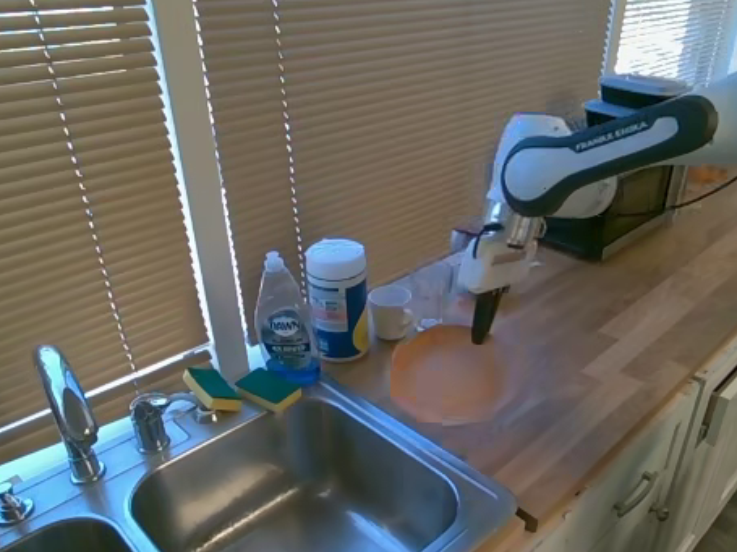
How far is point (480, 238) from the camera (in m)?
0.902
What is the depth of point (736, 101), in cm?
69.1
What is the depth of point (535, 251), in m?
1.054
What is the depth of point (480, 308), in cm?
101.4
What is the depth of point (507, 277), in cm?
100.0
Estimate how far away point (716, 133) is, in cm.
69.9
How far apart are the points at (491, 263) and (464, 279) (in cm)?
4.5
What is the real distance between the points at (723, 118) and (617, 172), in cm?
11.8
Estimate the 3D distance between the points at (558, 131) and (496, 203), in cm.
12.8
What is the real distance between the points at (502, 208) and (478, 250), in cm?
8.0
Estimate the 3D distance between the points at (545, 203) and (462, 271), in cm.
16.8
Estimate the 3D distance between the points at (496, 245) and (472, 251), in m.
0.036
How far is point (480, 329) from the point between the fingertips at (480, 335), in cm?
1.7
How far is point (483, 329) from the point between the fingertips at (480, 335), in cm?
2.0
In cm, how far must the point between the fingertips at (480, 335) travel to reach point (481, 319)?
3.3
